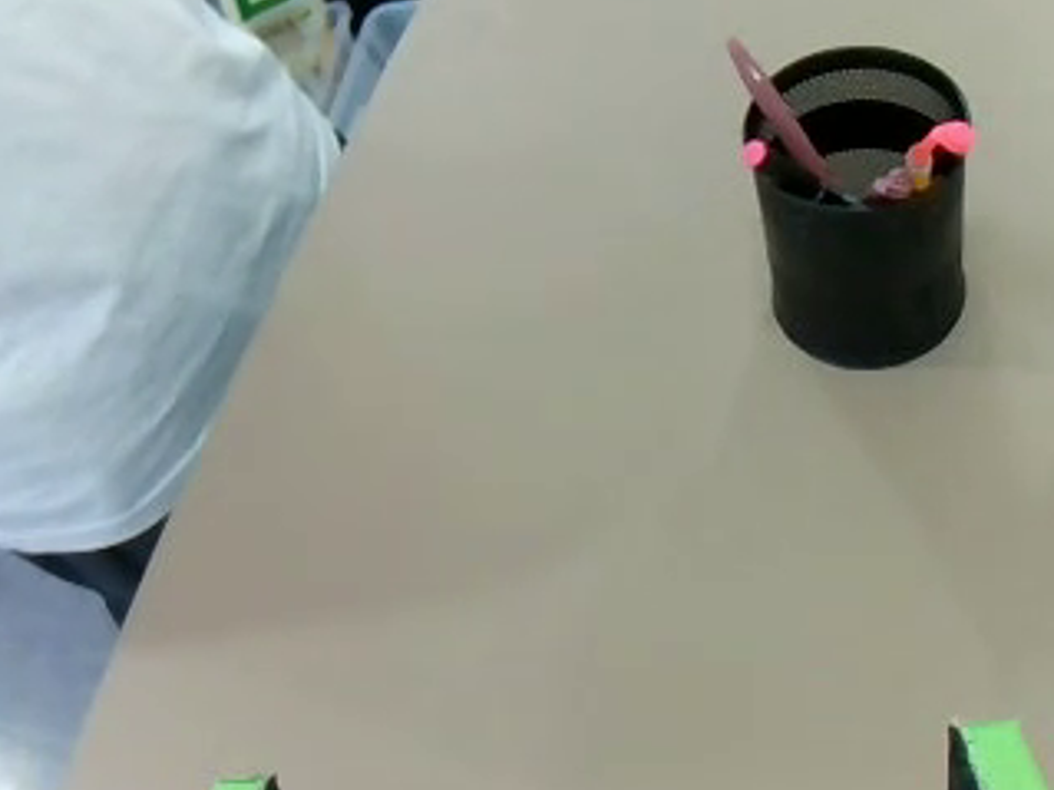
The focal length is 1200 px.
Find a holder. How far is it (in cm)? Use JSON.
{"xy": [864, 213], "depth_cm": 39.8}
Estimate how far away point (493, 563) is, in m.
0.476
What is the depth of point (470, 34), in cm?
64.0
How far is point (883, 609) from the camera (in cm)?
43.0
